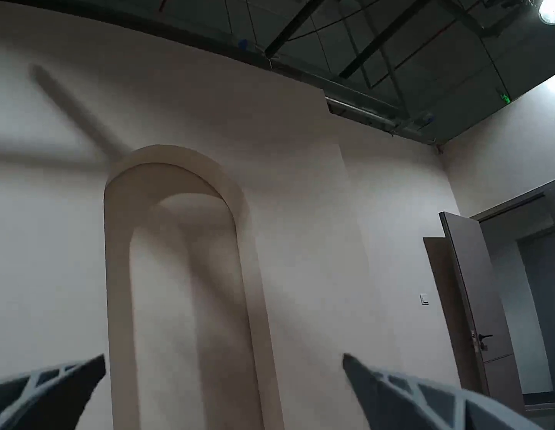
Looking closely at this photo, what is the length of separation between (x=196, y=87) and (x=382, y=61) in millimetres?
2941

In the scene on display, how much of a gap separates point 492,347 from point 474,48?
3.868 meters

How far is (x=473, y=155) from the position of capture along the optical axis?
393.2cm

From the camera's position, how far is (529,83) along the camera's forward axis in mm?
4592

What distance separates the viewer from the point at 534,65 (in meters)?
4.505

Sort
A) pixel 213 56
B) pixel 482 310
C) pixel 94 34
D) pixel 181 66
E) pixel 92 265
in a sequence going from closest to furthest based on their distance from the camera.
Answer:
pixel 92 265
pixel 94 34
pixel 181 66
pixel 213 56
pixel 482 310

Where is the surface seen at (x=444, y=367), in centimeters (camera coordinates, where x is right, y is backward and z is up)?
(132.8, -285.9, -116.9)

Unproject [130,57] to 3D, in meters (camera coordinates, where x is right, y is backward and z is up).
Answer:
(-0.818, -2.074, 0.916)

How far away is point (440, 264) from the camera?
339.6 centimetres

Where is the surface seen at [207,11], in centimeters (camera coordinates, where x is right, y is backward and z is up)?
(-70.4, -398.2, 218.5)

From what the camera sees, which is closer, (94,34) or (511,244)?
(94,34)

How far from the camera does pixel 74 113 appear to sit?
1.712m

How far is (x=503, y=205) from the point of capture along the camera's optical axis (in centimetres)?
362.4

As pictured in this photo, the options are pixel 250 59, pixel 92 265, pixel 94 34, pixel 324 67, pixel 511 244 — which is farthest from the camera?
pixel 511 244

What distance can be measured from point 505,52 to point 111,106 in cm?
493.5

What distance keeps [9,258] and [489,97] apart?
5.568 metres

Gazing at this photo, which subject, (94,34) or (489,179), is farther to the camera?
(489,179)

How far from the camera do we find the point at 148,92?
2.035 metres

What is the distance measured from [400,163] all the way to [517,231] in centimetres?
273.2

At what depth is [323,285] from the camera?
2.181m

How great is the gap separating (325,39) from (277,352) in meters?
3.633

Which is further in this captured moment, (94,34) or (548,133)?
(548,133)

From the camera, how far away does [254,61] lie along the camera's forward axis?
2719 mm
